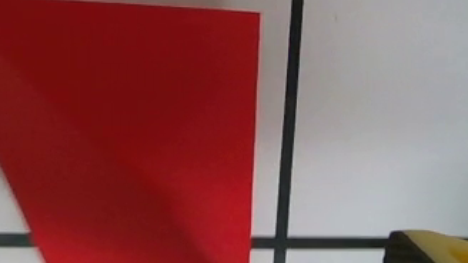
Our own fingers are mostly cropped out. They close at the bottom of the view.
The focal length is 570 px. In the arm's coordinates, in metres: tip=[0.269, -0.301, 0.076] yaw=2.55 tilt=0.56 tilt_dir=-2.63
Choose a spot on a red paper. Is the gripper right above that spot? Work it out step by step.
Red paper: at (114, 109)
Going straight down, the gripper lands at: (122, 181)
Gap right in the image ≈ -0.002 m
Gap up in the image ≈ 0.021 m
Image right, in the arm's axes = (cos(yaw), sin(yaw)) = (cos(2.55), sin(2.55)) = (-0.830, 0.558)
Image up, in the arm's axes = (-sin(yaw), cos(yaw)) = (-0.558, -0.830)
Move = gap right × image right + gap up × image up = -0.002 × (-0.830, 0.558) + 0.021 × (-0.558, -0.830) = (-0.010, -0.019) m
Target = tip + move = (0.269, -0.301) + (-0.010, -0.019) = (0.259, -0.320) m
Length of the move = √((-0.010)² + (-0.019)²) = 0.021 m
Lined up (within 0.02 m)? 0.021 ≥ 0.02, so no
